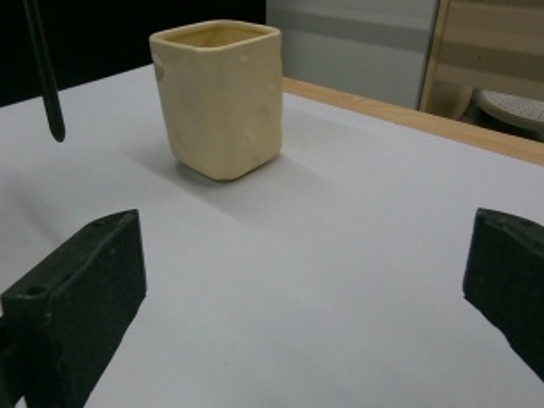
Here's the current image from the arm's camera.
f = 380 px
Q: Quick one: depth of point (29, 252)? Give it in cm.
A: About 25.8cm.
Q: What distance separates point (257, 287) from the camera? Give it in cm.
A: 22.8cm or so.
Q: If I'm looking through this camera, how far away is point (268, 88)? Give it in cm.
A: Somewhere near 29.6cm.
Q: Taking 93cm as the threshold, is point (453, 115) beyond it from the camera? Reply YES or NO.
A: YES.
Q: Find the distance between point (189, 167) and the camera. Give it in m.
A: Depth: 0.344m.
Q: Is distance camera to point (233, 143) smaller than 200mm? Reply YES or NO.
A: NO.
